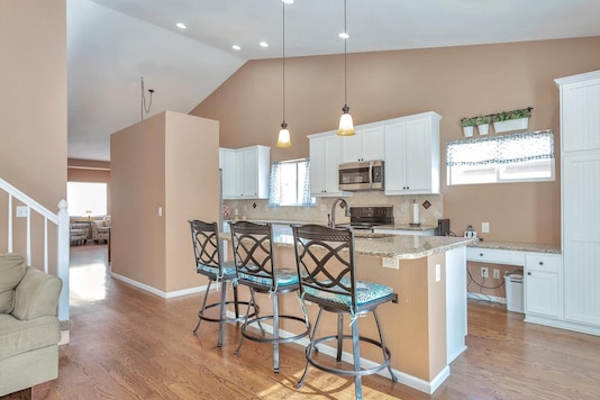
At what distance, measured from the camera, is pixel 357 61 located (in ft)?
18.5

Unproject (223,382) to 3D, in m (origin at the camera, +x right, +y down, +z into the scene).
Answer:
(-0.53, 1.26, 2.46)

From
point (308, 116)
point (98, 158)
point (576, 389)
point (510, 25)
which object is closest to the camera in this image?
point (576, 389)

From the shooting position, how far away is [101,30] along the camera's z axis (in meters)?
5.55

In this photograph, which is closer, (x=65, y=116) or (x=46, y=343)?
(x=46, y=343)

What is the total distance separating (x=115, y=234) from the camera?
19.8ft

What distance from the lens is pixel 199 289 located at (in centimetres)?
512

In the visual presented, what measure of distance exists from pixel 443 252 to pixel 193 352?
7.05 feet

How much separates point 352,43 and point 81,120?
669cm

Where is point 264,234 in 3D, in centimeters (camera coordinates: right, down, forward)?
(-25, 24, 255)

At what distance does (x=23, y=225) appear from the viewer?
11.4ft

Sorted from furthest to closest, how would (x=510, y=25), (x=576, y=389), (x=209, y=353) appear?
(x=510, y=25) > (x=209, y=353) > (x=576, y=389)

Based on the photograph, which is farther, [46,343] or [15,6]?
[15,6]

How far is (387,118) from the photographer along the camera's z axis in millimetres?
5320

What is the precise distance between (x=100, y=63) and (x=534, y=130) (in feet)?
22.5

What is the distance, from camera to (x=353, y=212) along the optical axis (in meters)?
5.57

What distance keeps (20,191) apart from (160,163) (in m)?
1.86

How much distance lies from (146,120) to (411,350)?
4.70 m

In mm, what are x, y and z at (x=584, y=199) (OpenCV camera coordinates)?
(2625, -5, 3251)

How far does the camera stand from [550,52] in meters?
3.90

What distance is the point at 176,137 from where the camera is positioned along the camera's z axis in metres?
4.99

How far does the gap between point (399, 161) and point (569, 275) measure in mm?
2314
